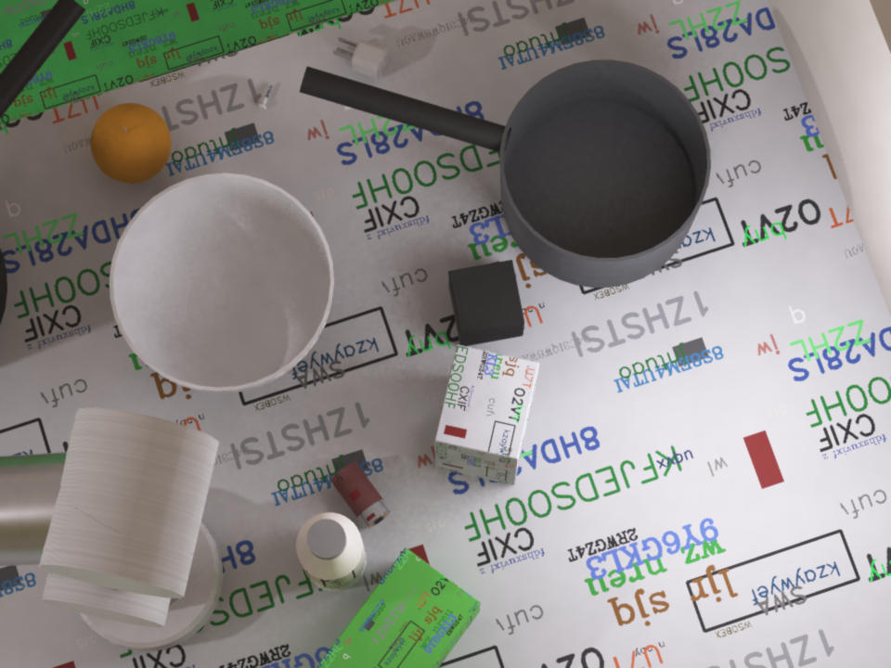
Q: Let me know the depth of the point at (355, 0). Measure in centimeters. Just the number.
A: 280
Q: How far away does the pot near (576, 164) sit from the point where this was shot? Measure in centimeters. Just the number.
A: 199
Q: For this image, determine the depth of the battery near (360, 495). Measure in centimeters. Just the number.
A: 190
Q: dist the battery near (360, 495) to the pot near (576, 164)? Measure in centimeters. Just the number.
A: 34
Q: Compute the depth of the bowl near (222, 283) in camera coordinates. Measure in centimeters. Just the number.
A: 197
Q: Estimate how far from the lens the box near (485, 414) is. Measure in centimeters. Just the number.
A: 182
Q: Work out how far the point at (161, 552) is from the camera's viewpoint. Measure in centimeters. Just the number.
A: 144
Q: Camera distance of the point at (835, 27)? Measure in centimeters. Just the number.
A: 184
